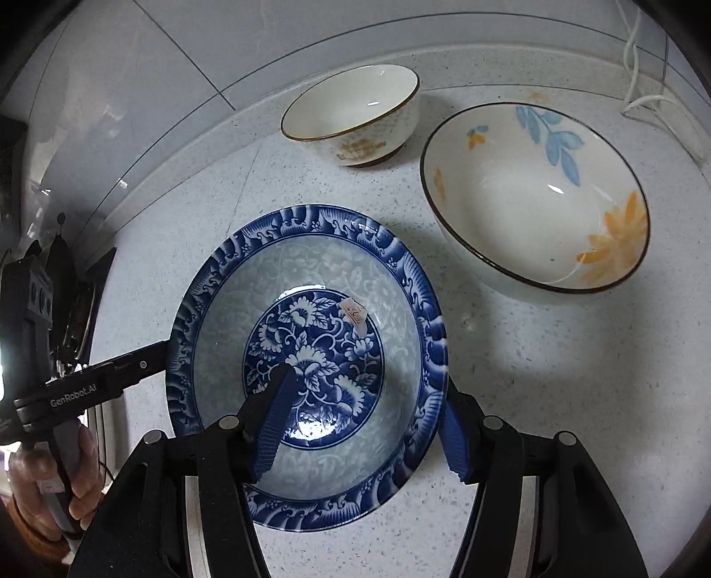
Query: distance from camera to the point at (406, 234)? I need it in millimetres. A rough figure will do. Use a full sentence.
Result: The range from the camera to the point at (406, 234) is 170 mm.
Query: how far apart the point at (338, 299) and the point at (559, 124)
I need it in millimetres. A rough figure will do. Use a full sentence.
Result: As the crow flies, the point at (338, 299) to the point at (559, 124) is 188 mm.
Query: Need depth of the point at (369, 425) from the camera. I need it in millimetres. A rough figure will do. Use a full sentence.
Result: From the viewpoint of this photo, the point at (369, 425) is 131 mm away.
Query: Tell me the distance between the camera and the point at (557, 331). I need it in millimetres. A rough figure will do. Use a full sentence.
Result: In this image, the depth of the point at (557, 331) is roughly 117 mm.
